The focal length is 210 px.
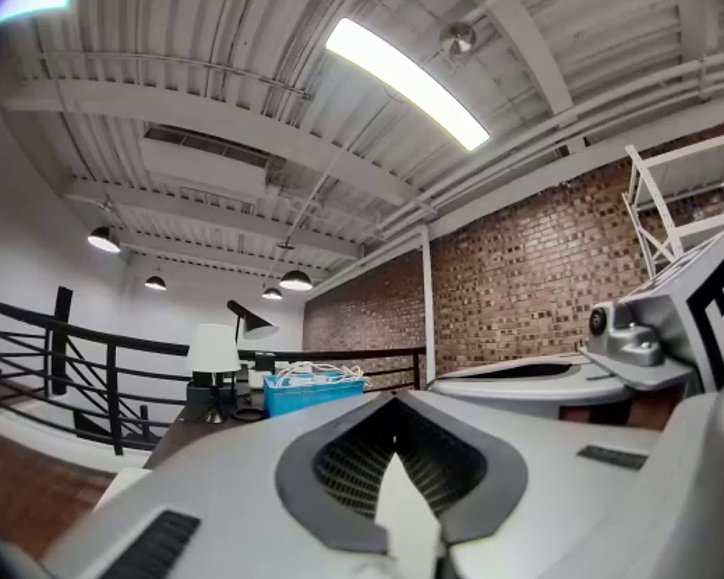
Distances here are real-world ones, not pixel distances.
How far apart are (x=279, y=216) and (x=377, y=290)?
6.293 ft

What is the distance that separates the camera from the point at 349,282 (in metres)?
4.17

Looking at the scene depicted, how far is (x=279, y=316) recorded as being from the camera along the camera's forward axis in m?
5.10

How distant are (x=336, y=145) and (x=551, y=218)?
2.14m

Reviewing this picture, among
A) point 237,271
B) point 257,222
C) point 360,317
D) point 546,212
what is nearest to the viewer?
point 546,212

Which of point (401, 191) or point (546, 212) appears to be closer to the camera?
point (546, 212)

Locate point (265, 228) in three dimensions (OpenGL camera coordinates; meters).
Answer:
(-1.494, 0.942, -3.082)

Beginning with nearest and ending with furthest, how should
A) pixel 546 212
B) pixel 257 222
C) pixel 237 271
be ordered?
pixel 546 212 < pixel 257 222 < pixel 237 271

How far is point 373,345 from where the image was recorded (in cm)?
319.6

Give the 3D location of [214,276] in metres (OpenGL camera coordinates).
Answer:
(-3.449, 0.292, -4.448)

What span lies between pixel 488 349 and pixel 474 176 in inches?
65.32

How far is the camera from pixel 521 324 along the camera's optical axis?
1.53 m

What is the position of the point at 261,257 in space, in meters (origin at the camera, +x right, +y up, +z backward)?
(-2.245, 0.712, -4.500)

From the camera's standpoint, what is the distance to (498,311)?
67.76 inches

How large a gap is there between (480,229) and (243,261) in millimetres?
4452

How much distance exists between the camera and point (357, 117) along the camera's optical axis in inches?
61.29

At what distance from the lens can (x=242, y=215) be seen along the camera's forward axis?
2.90 m

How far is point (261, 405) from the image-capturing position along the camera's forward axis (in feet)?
2.77

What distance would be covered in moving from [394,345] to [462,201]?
6.728 ft

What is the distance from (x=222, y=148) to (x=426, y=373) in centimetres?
314.7

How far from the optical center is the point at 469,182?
1738 millimetres

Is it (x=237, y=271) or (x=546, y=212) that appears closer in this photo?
(x=546, y=212)

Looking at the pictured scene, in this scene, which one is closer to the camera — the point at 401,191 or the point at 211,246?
the point at 401,191
